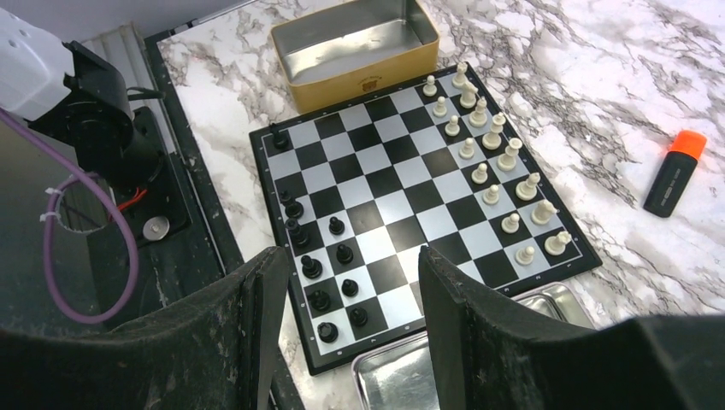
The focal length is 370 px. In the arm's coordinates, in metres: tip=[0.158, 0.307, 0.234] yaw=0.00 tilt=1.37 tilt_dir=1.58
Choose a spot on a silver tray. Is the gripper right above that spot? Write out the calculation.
Silver tray: pixel (393, 369)
Going straight down, the gripper lands at: (377, 338)
Gap right in the image ~ 0.013 m
Gap up in the image ~ -0.025 m
Image right, in the arm's axes = (cos(yaw), sin(yaw)) = (cos(0.00), sin(0.00)) = (1.000, 0.000)
Image up, in the arm's axes = (-sin(yaw), cos(yaw)) = (0.000, 1.000)
Move = gap right * image right + gap up * image up = 0.013 * (1.000, 0.000) + (-0.025) * (0.000, 1.000) = (0.013, -0.025) m
Goal = tip + move = (0.158, 0.307) + (0.013, -0.025) = (0.171, 0.282) m
Length of the move = sqrt(0.013**2 + (-0.025)**2) = 0.028 m
Lined up (within 0.02 m)? 0.028 >= 0.02, so no
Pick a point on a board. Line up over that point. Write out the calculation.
Board: pixel (371, 168)
Going straight down, the gripper lands at: (377, 338)
Gap right in the image ~ -0.002 m
Gap up in the image ~ 0.174 m
Image right, in the arm's axes = (cos(yaw), sin(yaw)) = (cos(0.00), sin(0.00)) = (1.000, 0.000)
Image up, in the arm's axes = (-sin(yaw), cos(yaw)) = (0.000, 1.000)
Move = gap right * image right + gap up * image up = -0.002 * (1.000, 0.000) + 0.174 * (0.000, 1.000) = (-0.002, 0.174) m
Goal = tip + move = (0.158, 0.307) + (-0.002, 0.174) = (0.156, 0.481) m
Length of the move = sqrt((-0.002)**2 + 0.174**2) = 0.174 m
Lined up already (within 0.02 m)? 0.174 >= 0.02, so no
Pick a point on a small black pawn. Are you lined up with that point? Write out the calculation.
Small black pawn: pixel (310, 264)
Going straight down, the gripper lands at: (377, 338)
Gap right in the image ~ -0.059 m
Gap up in the image ~ 0.062 m
Image right, in the arm's axes = (cos(yaw), sin(yaw)) = (cos(0.00), sin(0.00)) = (1.000, 0.000)
Image up, in the arm's axes = (-sin(yaw), cos(yaw)) = (0.000, 1.000)
Move = gap right * image right + gap up * image up = -0.059 * (1.000, 0.000) + 0.062 * (0.000, 1.000) = (-0.059, 0.062) m
Goal = tip + move = (0.158, 0.307) + (-0.059, 0.062) = (0.099, 0.369) m
Length of the move = sqrt((-0.059)**2 + 0.062**2) = 0.086 m
Lined up (within 0.02 m)? 0.086 >= 0.02, so no
